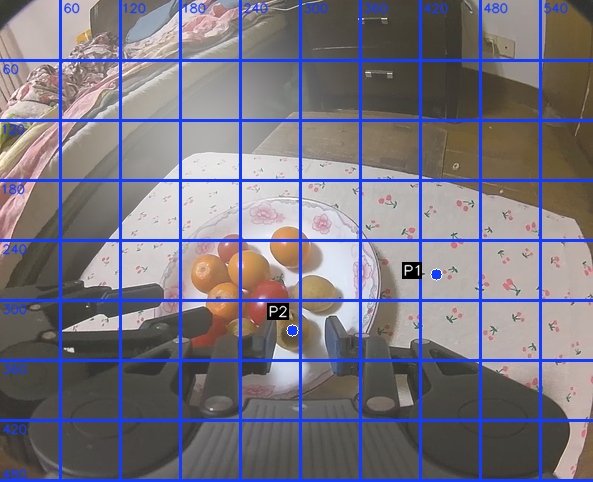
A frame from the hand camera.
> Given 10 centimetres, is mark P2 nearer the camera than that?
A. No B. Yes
A.
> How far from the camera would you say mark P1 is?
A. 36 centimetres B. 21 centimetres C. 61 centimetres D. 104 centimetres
B.
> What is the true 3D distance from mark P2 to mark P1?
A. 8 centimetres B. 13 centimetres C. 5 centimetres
B.
